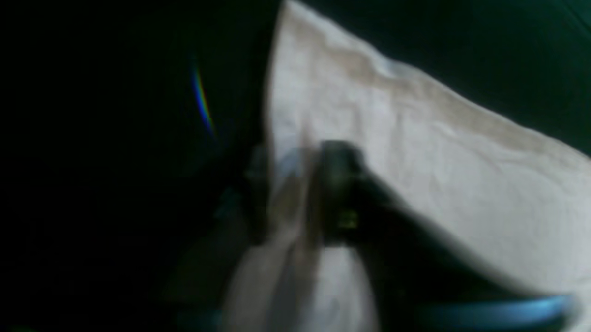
Q1. Say whether the surface at (155,138) is located less than 0.2 m from the camera that shot this.
a. No b. Yes
A1. b

Q2. Report the point-to-point distance between the surface at (143,54) and the surface at (157,14). I need it in m.
A2. 0.019 m

Q3. In this picture, how far from the camera is the surface at (157,14)?
a. 0.105 m b. 0.073 m c. 0.036 m d. 0.051 m
A3. a

Q4. Find the real distance, not the image one, between the surface at (174,16) and the surface at (132,37).
a. 0.061 m b. 0.034 m c. 0.019 m
A4. c

Q5. Any idea how far the surface at (182,68) is from the surface at (150,88)?
a. 0.031 m b. 0.060 m c. 0.015 m
A5. c

Q6. does the surface at (182,68) exceed 0.2 m in distance from the camera
a. Yes b. No
A6. b

